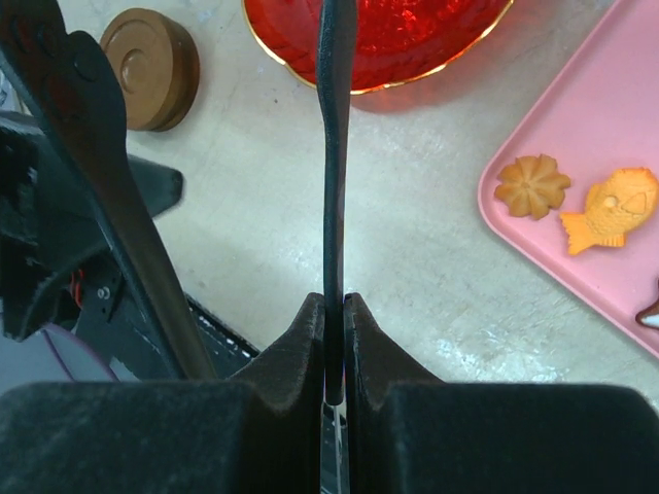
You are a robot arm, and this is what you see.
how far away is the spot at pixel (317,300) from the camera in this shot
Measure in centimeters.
13.2
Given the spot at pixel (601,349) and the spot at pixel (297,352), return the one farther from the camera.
spot at pixel (601,349)
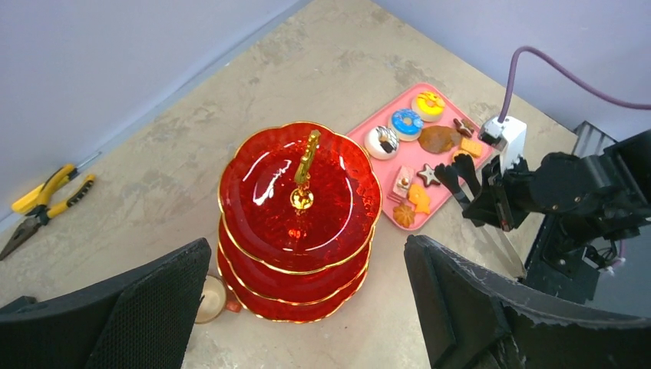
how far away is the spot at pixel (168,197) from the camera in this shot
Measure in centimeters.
54.6
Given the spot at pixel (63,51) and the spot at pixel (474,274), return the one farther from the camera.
spot at pixel (63,51)
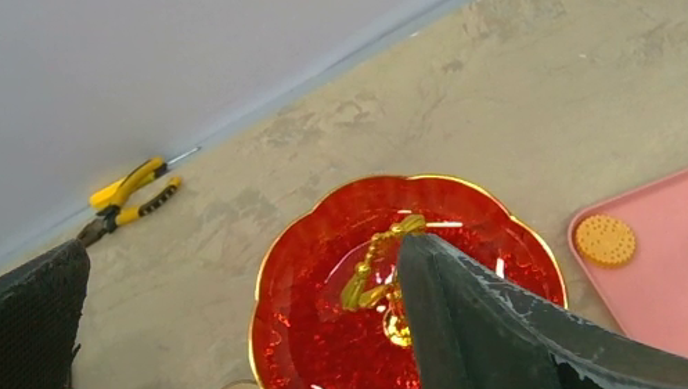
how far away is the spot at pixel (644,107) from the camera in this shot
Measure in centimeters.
61.7
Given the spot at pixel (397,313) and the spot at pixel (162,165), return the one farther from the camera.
spot at pixel (162,165)
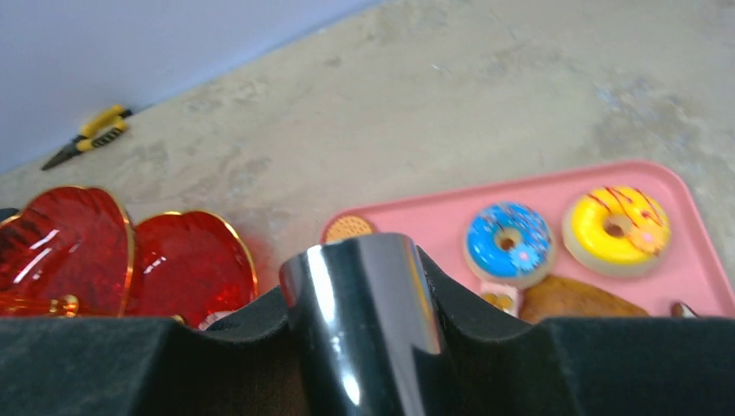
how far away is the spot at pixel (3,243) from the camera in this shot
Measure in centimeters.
29.7
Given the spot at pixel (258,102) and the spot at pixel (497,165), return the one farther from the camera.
spot at pixel (258,102)
